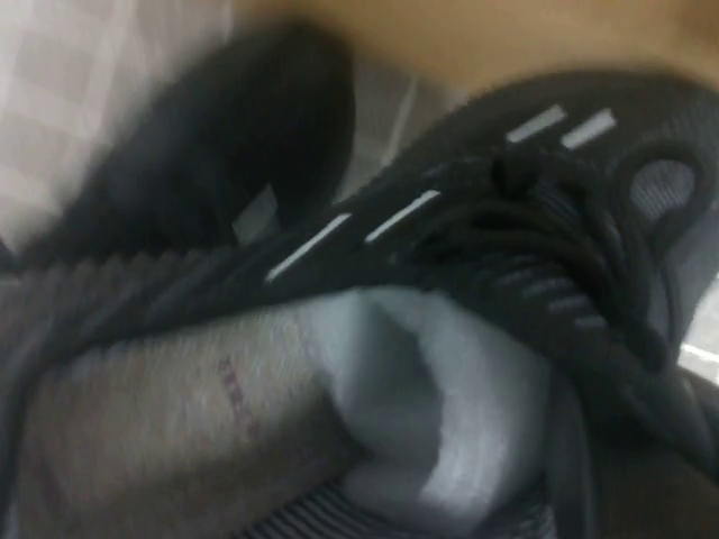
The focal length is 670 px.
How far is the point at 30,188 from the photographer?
0.345 metres

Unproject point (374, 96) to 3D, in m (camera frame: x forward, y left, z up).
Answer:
(0.343, -0.013, 0.092)

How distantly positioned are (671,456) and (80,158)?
12.76 inches

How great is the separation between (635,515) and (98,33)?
347 mm

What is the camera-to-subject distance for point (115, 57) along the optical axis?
34.3 centimetres

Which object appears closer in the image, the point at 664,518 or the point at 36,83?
the point at 664,518

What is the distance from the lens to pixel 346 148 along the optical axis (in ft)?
1.065

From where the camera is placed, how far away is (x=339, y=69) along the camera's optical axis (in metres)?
0.321

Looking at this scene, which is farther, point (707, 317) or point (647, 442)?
point (707, 317)

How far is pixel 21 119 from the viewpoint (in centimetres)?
34.4

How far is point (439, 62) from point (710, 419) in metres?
0.249

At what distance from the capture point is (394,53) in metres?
0.324

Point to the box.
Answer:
(506,29)

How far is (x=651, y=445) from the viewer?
8.5 cm

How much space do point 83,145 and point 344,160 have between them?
0.133m

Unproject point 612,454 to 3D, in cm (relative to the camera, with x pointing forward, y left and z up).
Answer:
(8.3, -3.2, -2.2)

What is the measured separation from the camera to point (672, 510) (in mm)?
70
